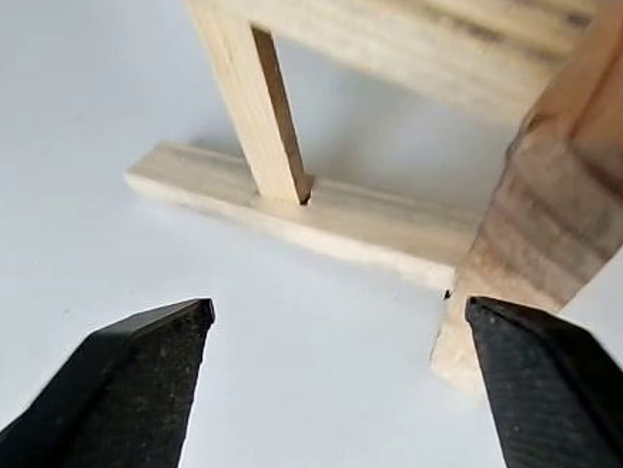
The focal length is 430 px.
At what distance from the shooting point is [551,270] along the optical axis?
100 mm

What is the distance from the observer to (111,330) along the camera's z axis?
0.245 feet

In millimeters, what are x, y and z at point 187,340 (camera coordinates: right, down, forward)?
(-27, 23, 91)

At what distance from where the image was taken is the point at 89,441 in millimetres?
55

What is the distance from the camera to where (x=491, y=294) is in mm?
119

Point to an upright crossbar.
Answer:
(258,96)

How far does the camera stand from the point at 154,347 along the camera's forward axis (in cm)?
7.5

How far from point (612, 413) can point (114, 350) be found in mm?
72

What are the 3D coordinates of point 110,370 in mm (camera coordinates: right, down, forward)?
(-30, 20, 63)

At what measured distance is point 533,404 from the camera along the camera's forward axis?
68 millimetres

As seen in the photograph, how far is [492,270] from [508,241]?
0.042ft

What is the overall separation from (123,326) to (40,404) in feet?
0.071

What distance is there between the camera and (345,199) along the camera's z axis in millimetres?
240

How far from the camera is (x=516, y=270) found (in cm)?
10.7
